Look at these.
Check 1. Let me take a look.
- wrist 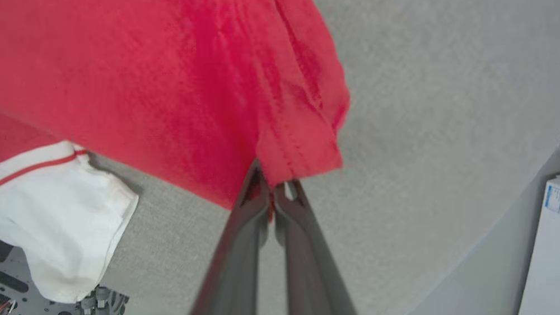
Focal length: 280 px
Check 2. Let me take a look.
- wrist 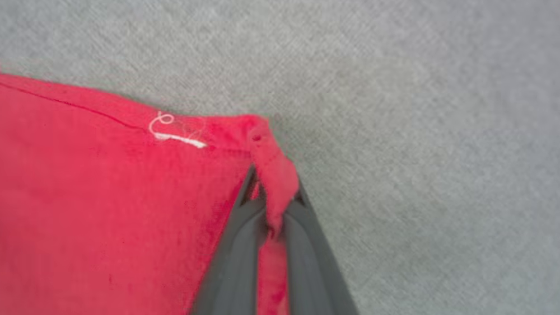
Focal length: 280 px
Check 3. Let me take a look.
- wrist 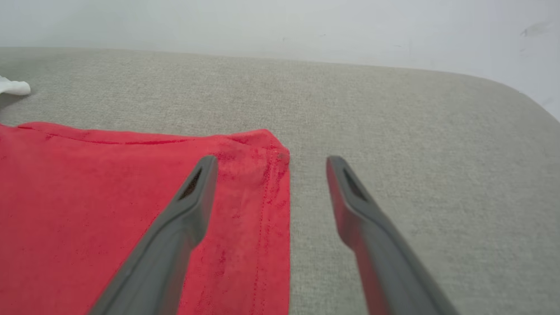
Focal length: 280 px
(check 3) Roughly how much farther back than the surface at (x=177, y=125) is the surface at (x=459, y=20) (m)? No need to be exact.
0.23
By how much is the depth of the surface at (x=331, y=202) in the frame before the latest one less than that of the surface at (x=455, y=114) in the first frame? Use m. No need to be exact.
0.09
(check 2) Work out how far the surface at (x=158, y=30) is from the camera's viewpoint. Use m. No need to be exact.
0.13
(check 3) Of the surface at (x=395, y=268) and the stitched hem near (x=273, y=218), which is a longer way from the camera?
stitched hem near (x=273, y=218)
